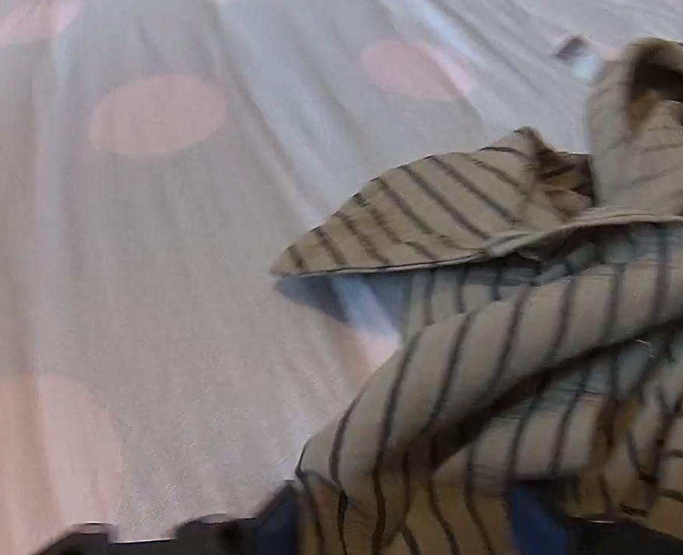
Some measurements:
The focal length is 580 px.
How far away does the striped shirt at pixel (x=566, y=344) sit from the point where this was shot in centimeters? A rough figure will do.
About 14 centimeters from the camera.
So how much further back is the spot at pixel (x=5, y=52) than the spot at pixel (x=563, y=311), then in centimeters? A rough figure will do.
16 centimeters farther.
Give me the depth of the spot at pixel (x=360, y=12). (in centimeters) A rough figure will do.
That's 34 centimeters.
